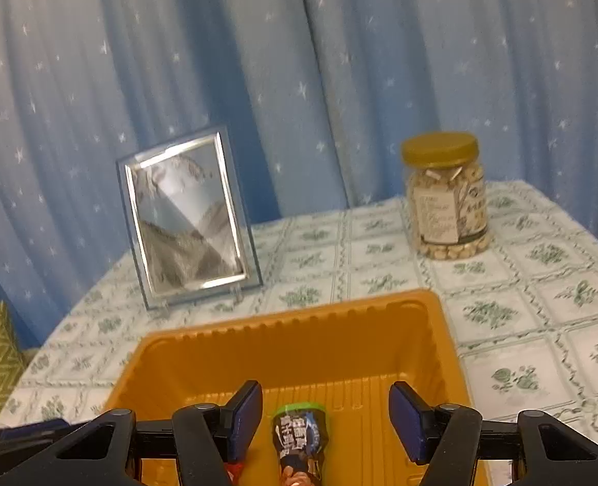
Along the viewing direction, how far away is the point at (194, 22)?
[A] 954 mm [B] 635 mm [C] 281 mm [D] 422 mm

B

Which is nearer in depth, the point at (449, 254) or the point at (286, 228)?
[A] the point at (286, 228) [B] the point at (449, 254)

B

farther from camera: the point at (565, 200) or the point at (49, 417)?
[A] the point at (565, 200) [B] the point at (49, 417)

A

